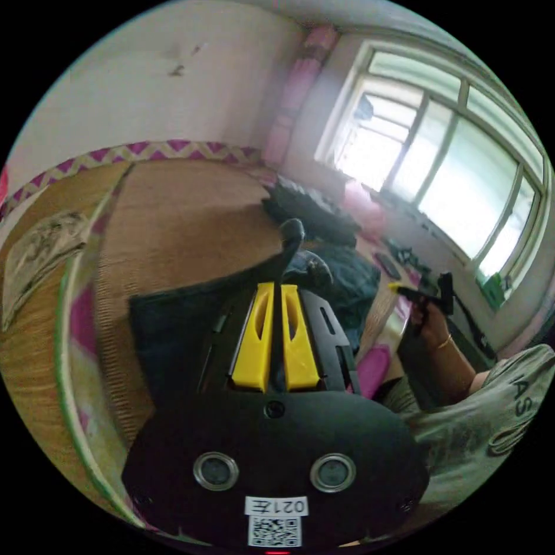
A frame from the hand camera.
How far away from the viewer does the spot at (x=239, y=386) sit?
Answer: The depth is 2.3 in.
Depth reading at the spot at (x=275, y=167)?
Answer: About 63.4 in from the camera.
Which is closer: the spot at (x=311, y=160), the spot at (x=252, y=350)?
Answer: The spot at (x=252, y=350) is in front.
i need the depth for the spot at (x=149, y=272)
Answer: The depth is 12.7 in.
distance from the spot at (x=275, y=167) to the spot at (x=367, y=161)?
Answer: My estimate is 38.0 in.
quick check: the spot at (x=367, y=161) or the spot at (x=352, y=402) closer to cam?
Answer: Pretty sure it's the spot at (x=352, y=402).
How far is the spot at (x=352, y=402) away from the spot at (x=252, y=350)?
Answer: Close to 1.9 in.
